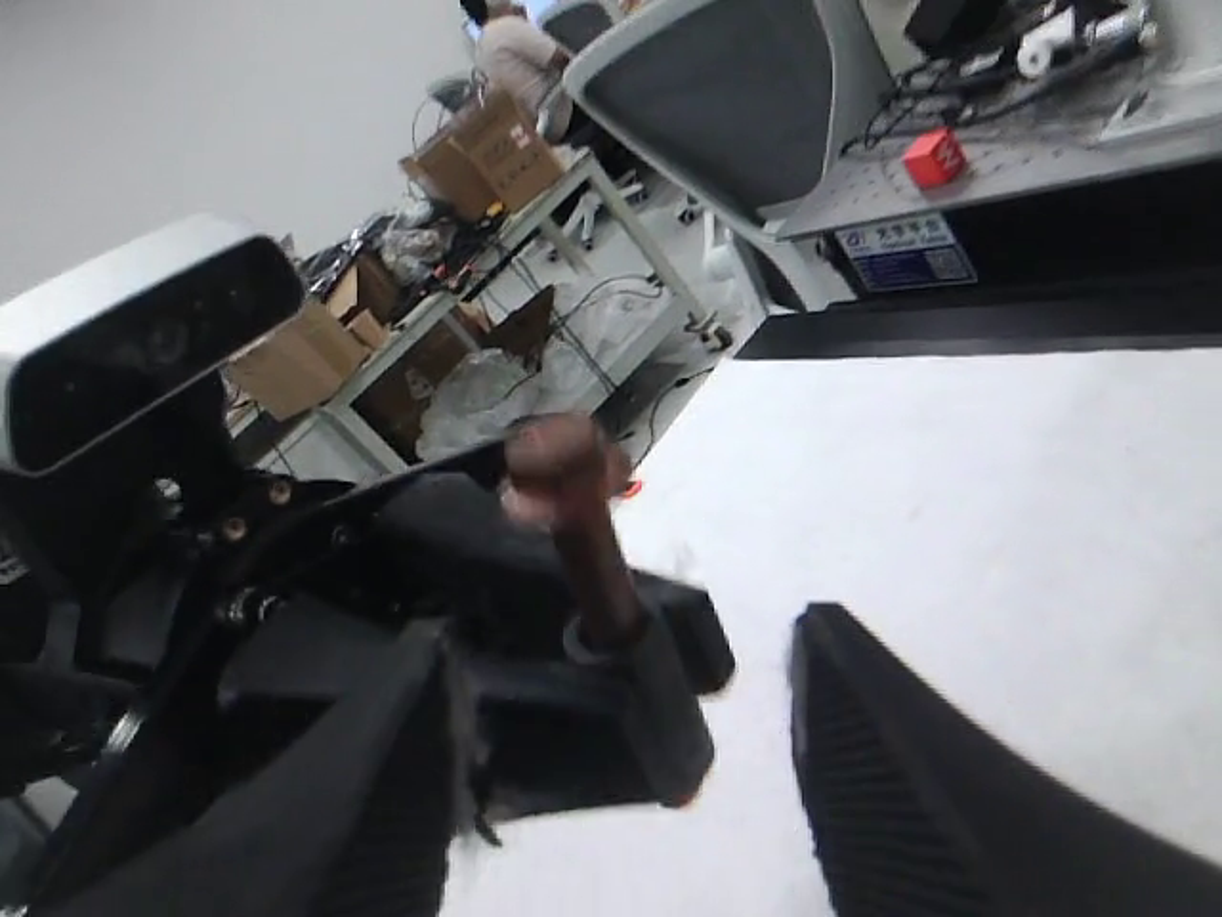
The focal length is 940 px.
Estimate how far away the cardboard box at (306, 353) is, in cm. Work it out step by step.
Real size ≈ 26.5 cm
Endpoints: (258, 402), (339, 321)
Size in the image = √((339 - 258)² + (402 - 321)²) = 115 px
Depth = focal length · real size / size in the image = 940 · 26.5 / 115 = 216.6 cm
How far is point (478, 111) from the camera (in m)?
2.366
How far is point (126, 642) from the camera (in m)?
0.213
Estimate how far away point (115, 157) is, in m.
3.368
